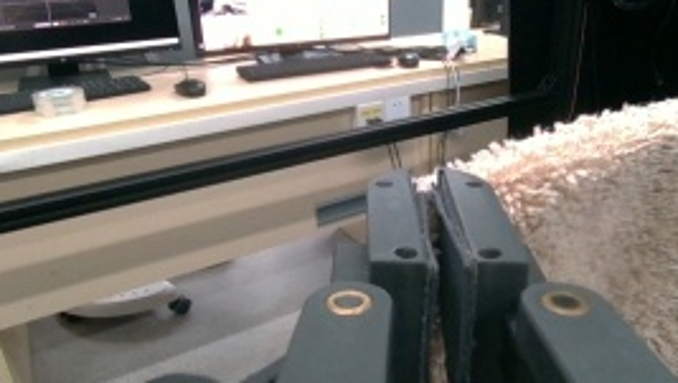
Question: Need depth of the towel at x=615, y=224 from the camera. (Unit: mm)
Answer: Around 146 mm.

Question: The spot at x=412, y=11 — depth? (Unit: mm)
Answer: Around 3338 mm.

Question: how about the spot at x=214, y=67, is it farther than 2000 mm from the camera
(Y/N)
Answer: N.

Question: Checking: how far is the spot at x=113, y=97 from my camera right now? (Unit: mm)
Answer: Around 1318 mm.

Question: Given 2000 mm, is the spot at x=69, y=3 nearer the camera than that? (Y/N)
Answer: Y.

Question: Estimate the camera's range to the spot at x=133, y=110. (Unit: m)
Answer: Around 1.23 m.

